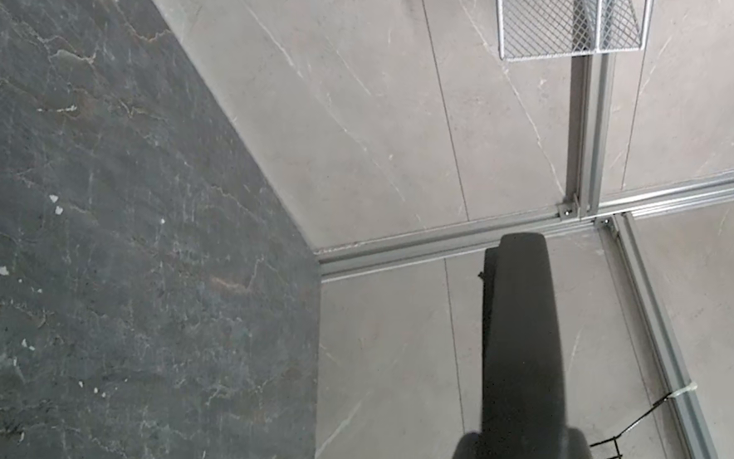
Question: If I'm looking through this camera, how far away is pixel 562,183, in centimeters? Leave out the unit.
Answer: 80.8

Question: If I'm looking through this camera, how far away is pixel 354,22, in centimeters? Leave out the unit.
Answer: 57.8

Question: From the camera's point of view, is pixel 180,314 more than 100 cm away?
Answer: No

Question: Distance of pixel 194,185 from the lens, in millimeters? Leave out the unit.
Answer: 556

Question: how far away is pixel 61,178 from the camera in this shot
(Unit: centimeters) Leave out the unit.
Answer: 40.2

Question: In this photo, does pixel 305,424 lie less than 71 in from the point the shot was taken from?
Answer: Yes

